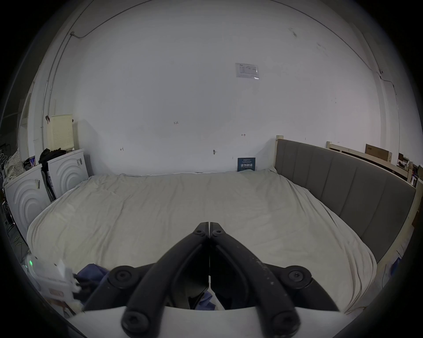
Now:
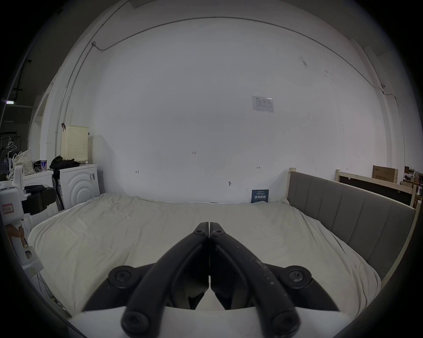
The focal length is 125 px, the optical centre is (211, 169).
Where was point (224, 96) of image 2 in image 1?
[205, 64]
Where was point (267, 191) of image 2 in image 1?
[253, 159]
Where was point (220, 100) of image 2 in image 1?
[201, 68]
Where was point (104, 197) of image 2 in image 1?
[91, 180]
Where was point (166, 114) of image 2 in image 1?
[146, 87]
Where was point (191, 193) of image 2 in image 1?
[176, 165]
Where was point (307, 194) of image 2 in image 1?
[295, 161]
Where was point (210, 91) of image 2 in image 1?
[190, 60]
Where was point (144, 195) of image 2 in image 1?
[130, 172]
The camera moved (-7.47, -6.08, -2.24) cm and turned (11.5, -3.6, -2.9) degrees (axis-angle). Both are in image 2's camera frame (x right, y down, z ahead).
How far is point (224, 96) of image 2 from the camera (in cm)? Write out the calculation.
Same point in image 1: (205, 64)
Lens distortion: too large to triangulate
Depth by eye ≈ 108.9 cm
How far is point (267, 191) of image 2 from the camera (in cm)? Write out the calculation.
Same point in image 1: (253, 159)
Lens distortion: small
Corrected for the turn = (253, 159) rotated by (-11.5, 3.6, 2.9) degrees = (262, 187)
Parallax in x = 262 - 267 = -5 px, too small to triangulate
Depth by eye ≈ 116.2 cm
